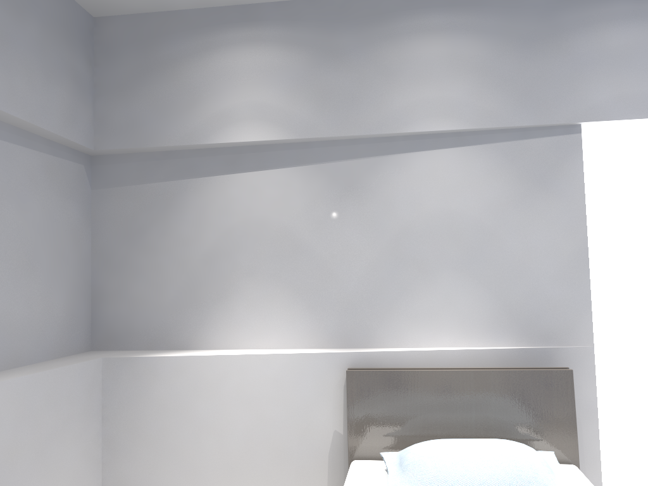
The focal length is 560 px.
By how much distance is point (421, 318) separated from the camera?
9.39ft

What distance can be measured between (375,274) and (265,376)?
0.76m

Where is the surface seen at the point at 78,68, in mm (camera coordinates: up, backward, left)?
(916, -2949, 1289)

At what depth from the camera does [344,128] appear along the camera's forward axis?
9.56ft

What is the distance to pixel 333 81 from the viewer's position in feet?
9.63

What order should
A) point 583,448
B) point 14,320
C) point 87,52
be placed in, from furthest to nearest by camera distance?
point 87,52 > point 583,448 > point 14,320

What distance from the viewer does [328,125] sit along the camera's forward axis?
2.92 meters

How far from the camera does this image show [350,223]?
2946 millimetres

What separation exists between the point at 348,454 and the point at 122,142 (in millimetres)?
2003

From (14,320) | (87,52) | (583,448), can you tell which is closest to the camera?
(14,320)

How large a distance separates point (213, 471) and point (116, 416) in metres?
0.56

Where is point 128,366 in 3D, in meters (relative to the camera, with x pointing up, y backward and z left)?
(-0.62, -2.80, 0.98)

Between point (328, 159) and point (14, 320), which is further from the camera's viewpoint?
point (328, 159)

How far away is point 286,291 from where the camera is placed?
2974mm

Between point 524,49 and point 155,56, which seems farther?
point 155,56

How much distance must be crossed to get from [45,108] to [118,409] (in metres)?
1.50

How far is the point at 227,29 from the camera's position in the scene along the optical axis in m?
3.02

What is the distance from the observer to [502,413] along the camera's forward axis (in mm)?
2555

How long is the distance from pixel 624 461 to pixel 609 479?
0.42m

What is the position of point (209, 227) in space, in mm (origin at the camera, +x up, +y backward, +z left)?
(85, -3061, 623)

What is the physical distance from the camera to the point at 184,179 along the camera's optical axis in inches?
122

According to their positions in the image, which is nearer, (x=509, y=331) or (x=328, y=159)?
(x=509, y=331)

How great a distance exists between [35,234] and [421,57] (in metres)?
2.10
